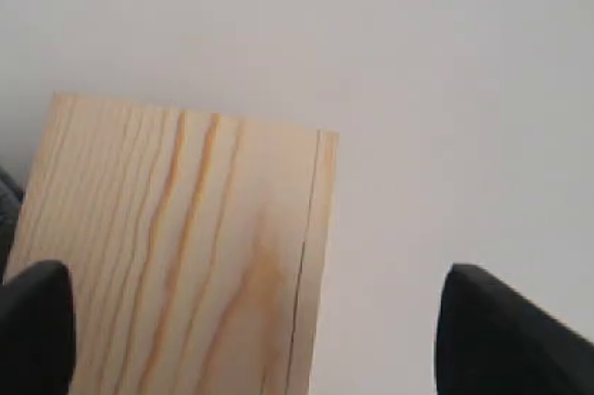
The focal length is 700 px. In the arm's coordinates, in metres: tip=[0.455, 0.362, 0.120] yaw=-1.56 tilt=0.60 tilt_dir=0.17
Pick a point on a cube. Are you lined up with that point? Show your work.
Cube: pixel (178, 265)
Where the gripper would land if lowered vertically: (267, 345)
Gap right in the picture: about -0.022 m
Gap up in the picture: about 0.017 m
Picture right, in the arm's axes = (cos(yaw), sin(yaw)) = (cos(-1.56), sin(-1.56)) = (0.011, -1.000)
Picture up, in the arm's axes = (-sin(yaw), cos(yaw)) = (1.000, 0.011)
Move = gap right * picture right + gap up * picture up = -0.022 * (0.011, -1.000) + 0.017 * (1.000, 0.011) = (0.017, 0.022) m
New position = tip + move = (0.455, 0.362) + (0.017, 0.022) = (0.472, 0.384) m
Length of the move = sqrt(0.017^2 + 0.022^2) = 0.028 m
Lined up (within 0.02 m)? 0.028 >= 0.02, so no
